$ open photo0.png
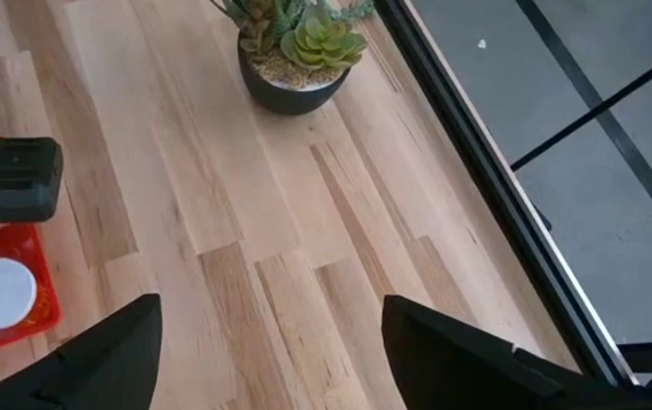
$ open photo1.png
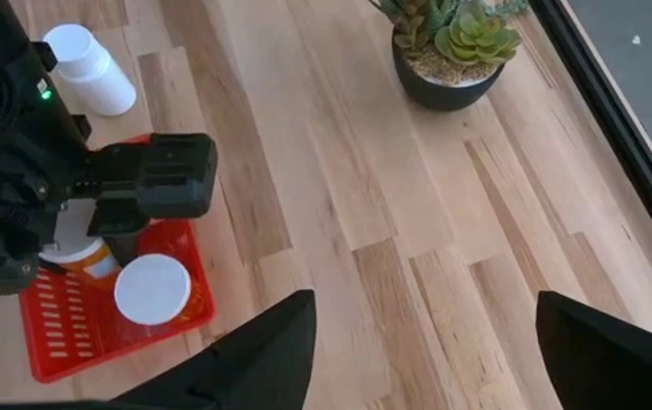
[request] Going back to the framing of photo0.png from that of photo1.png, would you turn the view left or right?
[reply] right
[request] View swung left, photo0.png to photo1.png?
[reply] yes
